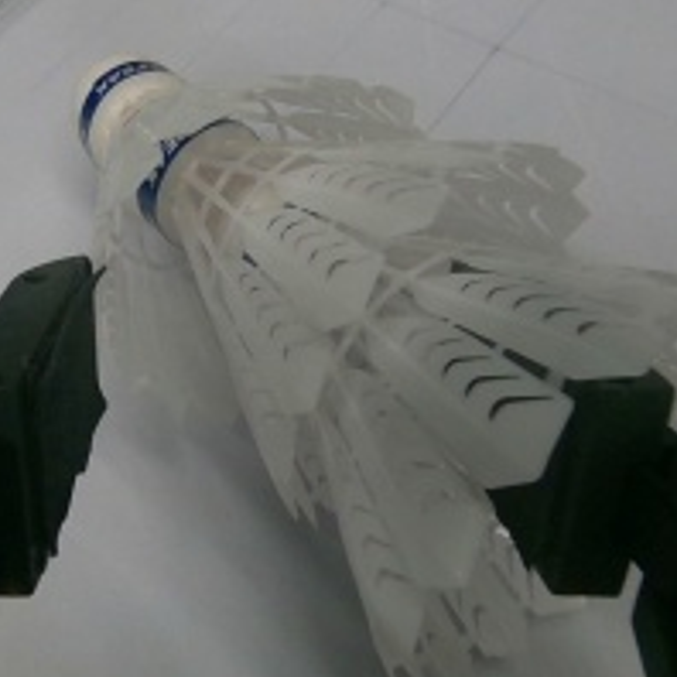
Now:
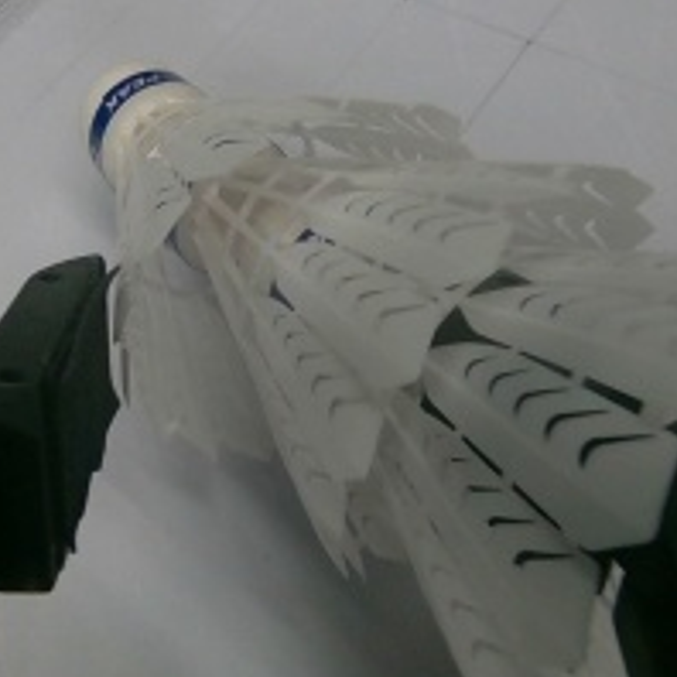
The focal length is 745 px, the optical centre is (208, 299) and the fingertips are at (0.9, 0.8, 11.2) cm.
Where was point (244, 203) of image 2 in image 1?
[219, 178]
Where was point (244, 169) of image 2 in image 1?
[220, 150]
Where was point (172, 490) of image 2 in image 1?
[143, 451]
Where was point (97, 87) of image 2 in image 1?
[88, 75]
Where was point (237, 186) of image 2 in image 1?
[213, 164]
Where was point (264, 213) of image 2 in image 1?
[236, 186]
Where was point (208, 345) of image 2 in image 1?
[180, 312]
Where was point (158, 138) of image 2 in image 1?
[142, 122]
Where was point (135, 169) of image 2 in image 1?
[119, 150]
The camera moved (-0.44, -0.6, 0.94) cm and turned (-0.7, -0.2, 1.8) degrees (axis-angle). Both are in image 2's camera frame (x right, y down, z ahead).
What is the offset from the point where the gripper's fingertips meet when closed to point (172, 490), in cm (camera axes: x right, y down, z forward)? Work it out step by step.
Same point in image 1: (143, 451)
Lens distortion: small
Without the rotation = (143, 451) rotated by (0.7, 0.2, -1.8) degrees = (150, 443)
Parallax in y = 443 − 490 = -47 px
Pixels from centre = 443 − 299 = 144 px
Depth = (focal length × move down − pixels from centre × move ahead) ÷ parallax = (745 × (-0.6) − 144 × 0.94) ÷ (-47) = (-447 − 135.36) ÷ (-47) = -582.36 ÷ (-47) = 12.4 cm
Right of the camera = (x − centre x) × depth ÷ focal length = (172 − 208) × 12.4 ÷ 745 = -0.6 cm
Down from the camera = (y − centre y) × depth ÷ focal length = (490 − 299) × 12.4 ÷ 745 = 3.2 cm
From the fingertips = (right, down, depth) − fingertips = (-0.6, 3.2, 12.4) − (0.9, 0.8, 11.2) = (-1.5, 2.4, 1.2) cm
Between the fingers? no
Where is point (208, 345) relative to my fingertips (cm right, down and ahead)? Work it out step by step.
Same point in image 1: (180, 312)
Lens distortion: small
Without the rotation = (180, 312) rotated by (0.7, 0.2, -1.8) degrees = (183, 304)
Parallax in y = 304 − 345 = -41 px
Pixels from centre = 304 − 299 = 5 px
Depth = (focal length × move down − pixels from centre × move ahead) ÷ parallax = (745 × (-0.6) − 5 × 0.94) ÷ (-41) = (-447 − 4.7) ÷ (-41) = -451.7 ÷ (-41) = 11.0 cm
Right of the camera = (x − centre x) × depth ÷ focal length = (208 − 208) × 11.0 ÷ 745 = 0.0 cm
Down from the camera = (y − centre y) × depth ÷ focal length = (345 − 299) × 11.0 ÷ 745 = 0.7 cm
From the fingertips = (right, down, depth) − fingertips = (0.0, 0.7, 11.0) − (0.9, 0.8, 11.2) = (-0.9, -0.1, -0.2) cm
Between the fingers? yes
